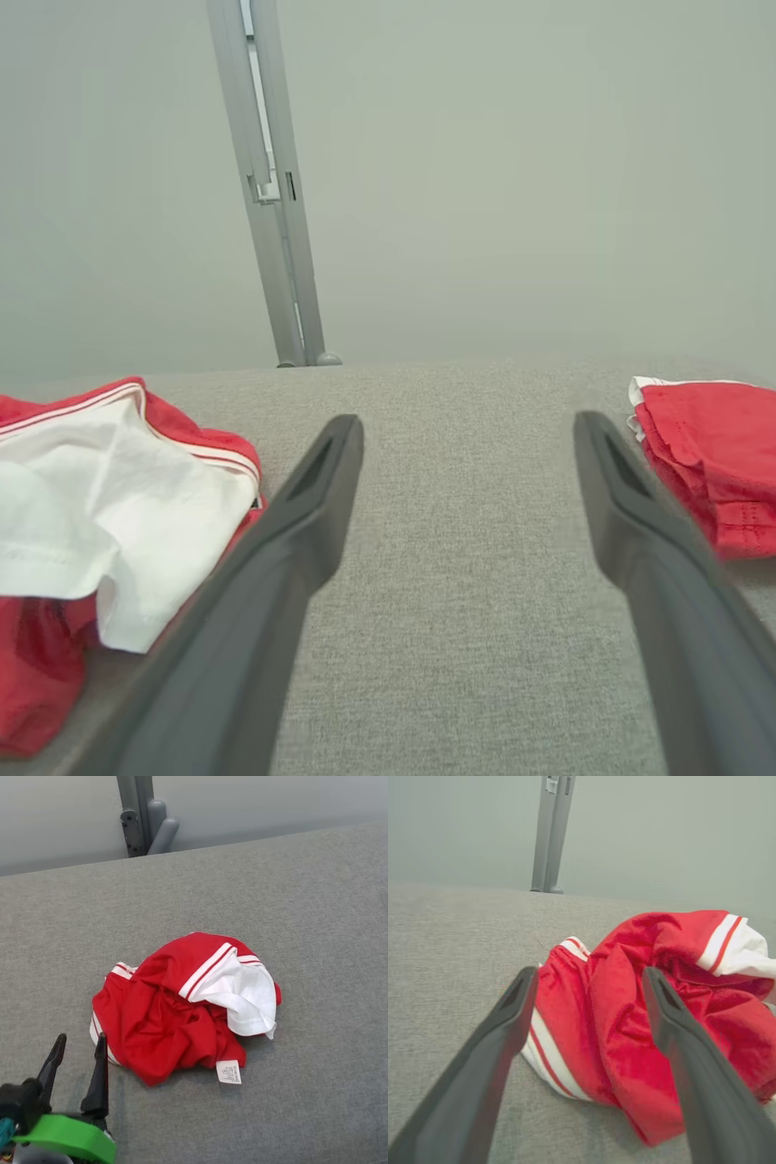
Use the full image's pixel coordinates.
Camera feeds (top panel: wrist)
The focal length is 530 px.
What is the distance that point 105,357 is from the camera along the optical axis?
0.782 m

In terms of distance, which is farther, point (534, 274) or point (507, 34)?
point (534, 274)

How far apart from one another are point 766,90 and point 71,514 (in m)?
0.798

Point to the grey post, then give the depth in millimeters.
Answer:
(269, 220), 697 millimeters

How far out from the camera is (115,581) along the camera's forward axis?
18.8cm

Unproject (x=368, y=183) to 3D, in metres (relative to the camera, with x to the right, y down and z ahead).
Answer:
(-0.024, -0.258, 0.674)

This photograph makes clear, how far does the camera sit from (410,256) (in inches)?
27.77

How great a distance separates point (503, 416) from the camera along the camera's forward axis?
374mm

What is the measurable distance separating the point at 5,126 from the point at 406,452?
66.9 centimetres

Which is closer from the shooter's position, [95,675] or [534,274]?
[95,675]

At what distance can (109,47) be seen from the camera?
0.623 m

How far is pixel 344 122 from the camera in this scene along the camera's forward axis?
647mm

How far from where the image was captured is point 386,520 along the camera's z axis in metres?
0.286

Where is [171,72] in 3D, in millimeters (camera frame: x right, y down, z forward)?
(-248, -366, 631)

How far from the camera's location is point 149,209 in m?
0.697

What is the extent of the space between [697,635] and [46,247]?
2.765ft

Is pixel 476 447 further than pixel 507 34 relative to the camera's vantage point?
No

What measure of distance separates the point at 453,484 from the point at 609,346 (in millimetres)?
527
